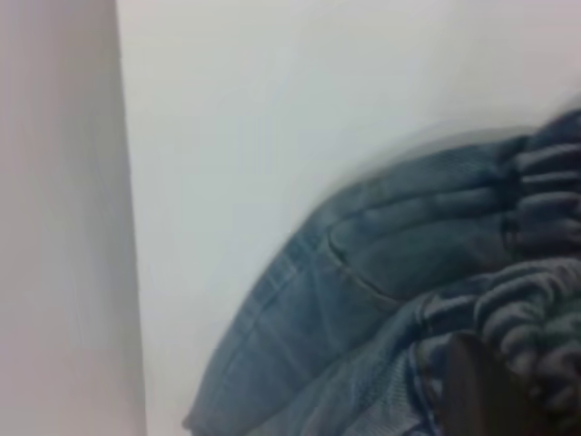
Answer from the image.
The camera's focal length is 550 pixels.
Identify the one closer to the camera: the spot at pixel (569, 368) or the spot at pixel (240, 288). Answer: spot at pixel (569, 368)
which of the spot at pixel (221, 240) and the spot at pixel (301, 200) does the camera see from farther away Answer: spot at pixel (221, 240)
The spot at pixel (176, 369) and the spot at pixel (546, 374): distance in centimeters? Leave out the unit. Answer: 44.1
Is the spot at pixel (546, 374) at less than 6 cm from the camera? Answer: Nope
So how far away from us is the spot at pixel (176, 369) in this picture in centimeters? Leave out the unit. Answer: 51.5
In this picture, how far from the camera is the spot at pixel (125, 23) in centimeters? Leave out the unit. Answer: 31.0
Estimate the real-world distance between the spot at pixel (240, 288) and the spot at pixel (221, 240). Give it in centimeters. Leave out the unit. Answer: 3.5
